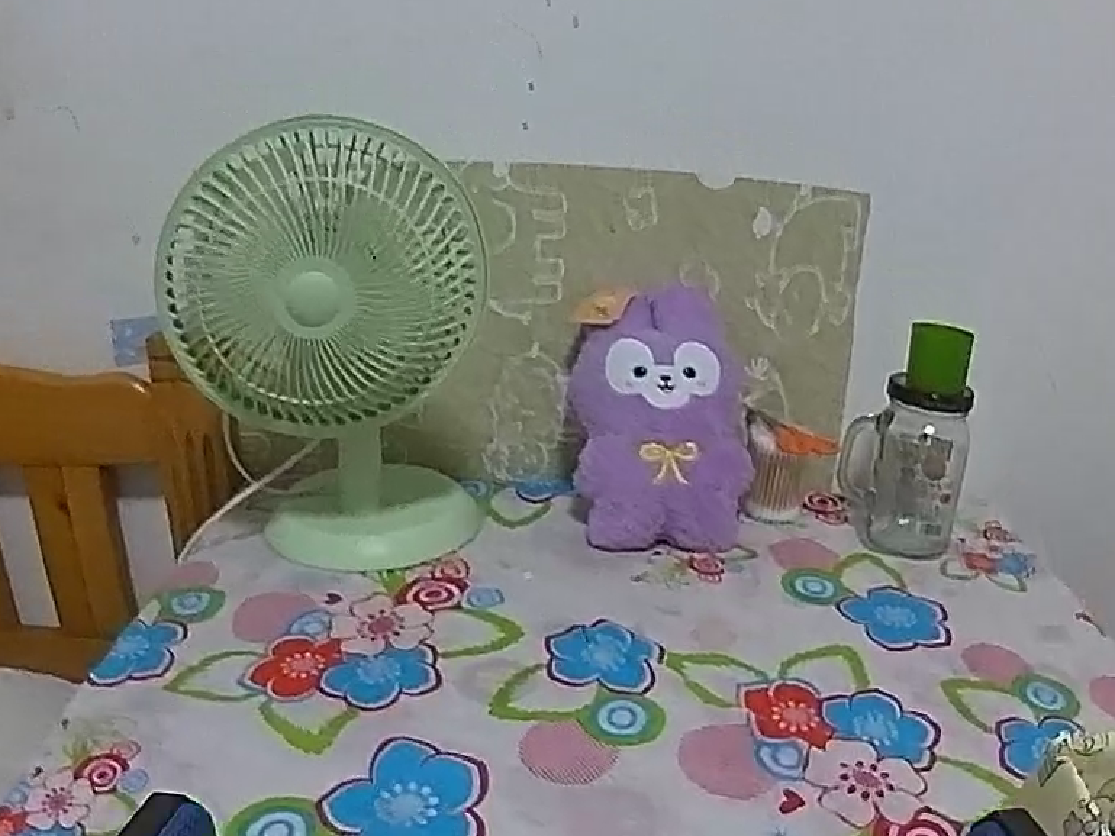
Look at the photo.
Measuring horizontal pixel position from the image's left edge, is the purple plush toy farther from that edge than the green lid? Return JSON.
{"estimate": "no"}
If the camera were level and pointing due north, would the green lid be toward the west or east? Return JSON.
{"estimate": "east"}
Pushing the green desk fan from its right side in the image, would it travel toward the edge or the middle of the photo? Return JSON.
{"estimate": "the edge"}
Which direction, left or right as seen by the camera, moves the purple plush toy horizontally farther from the green desk fan? Return JSON.
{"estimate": "right"}
